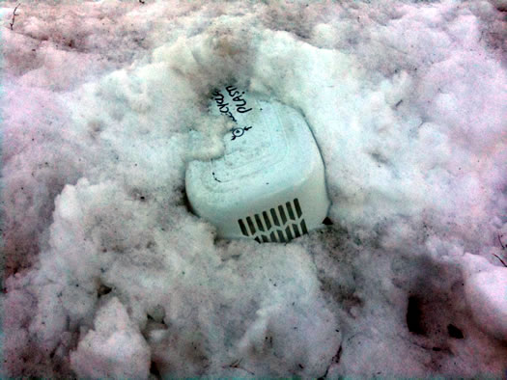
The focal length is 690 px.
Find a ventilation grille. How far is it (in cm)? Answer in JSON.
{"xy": [275, 224], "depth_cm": 132.0}
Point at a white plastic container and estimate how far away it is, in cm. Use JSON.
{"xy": [261, 173], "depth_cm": 128.8}
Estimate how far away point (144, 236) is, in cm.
131.5
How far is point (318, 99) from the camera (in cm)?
143.5
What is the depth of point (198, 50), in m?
1.518
